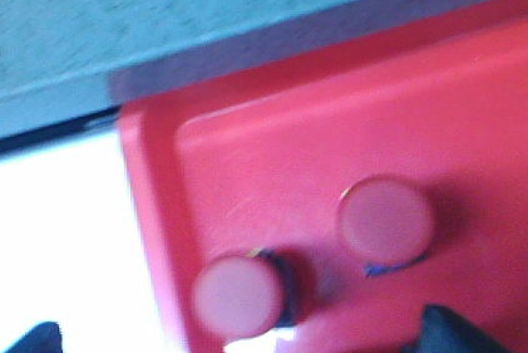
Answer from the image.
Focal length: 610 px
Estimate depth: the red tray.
0.307 meters
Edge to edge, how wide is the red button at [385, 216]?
0.036 meters
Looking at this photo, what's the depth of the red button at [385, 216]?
0.236 meters
